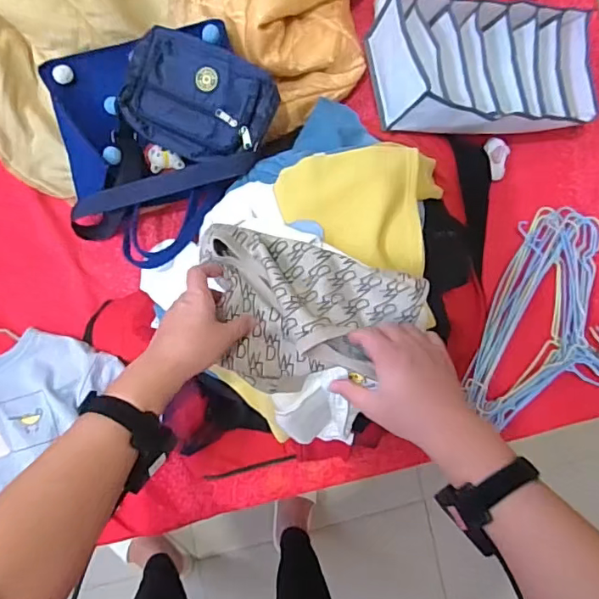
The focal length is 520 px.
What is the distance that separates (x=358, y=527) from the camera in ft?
4.495

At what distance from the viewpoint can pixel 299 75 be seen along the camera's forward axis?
0.863 metres

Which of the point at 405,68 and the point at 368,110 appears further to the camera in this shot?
the point at 368,110

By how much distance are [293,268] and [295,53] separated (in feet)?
1.393

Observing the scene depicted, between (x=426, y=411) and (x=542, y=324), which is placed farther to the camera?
(x=542, y=324)

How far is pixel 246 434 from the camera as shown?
32.57 inches

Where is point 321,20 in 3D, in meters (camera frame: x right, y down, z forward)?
(0.036, -0.457, 0.862)

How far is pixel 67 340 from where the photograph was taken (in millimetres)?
842

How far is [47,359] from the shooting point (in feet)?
2.745

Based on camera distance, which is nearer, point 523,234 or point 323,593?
point 523,234

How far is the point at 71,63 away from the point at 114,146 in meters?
0.166

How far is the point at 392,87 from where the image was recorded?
810 mm

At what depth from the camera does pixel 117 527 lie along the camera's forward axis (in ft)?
2.654

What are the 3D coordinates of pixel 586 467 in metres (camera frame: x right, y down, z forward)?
(0.856, 0.503, 1.524)

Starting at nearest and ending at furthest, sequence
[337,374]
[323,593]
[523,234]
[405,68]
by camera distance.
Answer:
[337,374] → [405,68] → [523,234] → [323,593]

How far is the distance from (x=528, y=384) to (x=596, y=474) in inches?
34.29

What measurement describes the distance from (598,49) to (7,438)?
1259 millimetres

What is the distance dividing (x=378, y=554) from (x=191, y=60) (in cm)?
125.7

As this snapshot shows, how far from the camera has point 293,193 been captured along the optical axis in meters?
0.681

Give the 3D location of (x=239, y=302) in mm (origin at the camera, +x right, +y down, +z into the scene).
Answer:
(-71, 4, 617)

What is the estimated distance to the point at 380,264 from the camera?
65.3 centimetres

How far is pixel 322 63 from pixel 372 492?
105.0cm

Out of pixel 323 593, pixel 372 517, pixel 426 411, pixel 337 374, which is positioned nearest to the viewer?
pixel 426 411
